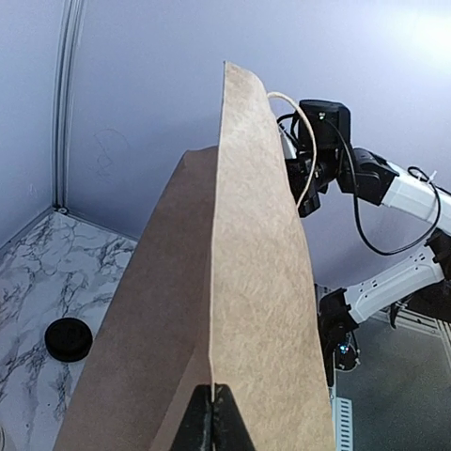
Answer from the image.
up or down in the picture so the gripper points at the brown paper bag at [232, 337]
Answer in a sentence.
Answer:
In the wrist camera image, pointing straight at the brown paper bag requires the gripper to move up.
